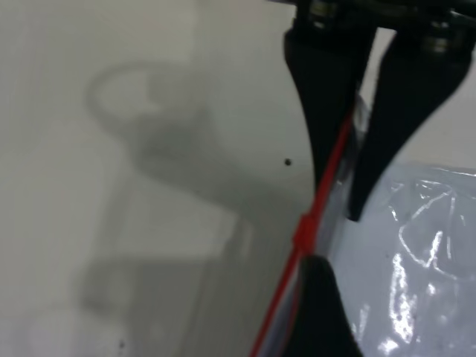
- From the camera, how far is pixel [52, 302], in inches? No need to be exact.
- ~10 inches
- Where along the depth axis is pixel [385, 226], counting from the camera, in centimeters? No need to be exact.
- ~29 centimeters
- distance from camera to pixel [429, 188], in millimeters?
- ~299 millimeters
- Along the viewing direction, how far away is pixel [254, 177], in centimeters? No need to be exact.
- ~29 centimeters
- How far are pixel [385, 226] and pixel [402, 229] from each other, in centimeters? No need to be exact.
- ~1 centimeter
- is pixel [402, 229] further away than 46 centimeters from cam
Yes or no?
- no
